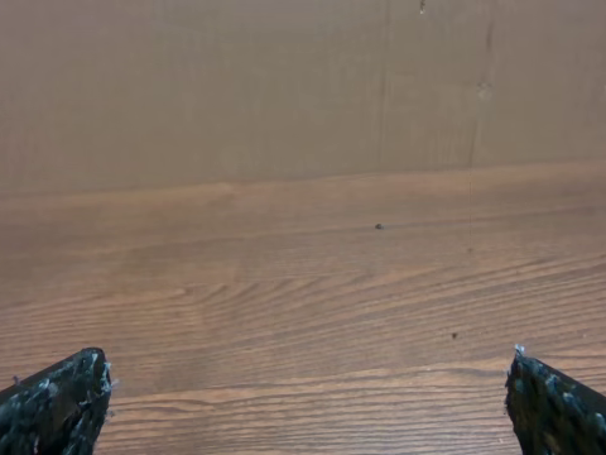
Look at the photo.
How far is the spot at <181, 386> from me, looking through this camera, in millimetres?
300 mm
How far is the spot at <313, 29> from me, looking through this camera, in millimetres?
533 mm
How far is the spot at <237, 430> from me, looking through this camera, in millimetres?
267 mm
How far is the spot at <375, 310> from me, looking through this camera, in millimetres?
361 mm
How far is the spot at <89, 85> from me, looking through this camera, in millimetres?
548 mm
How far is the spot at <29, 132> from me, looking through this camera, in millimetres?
570 mm
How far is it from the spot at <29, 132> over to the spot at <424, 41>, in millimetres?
554 mm
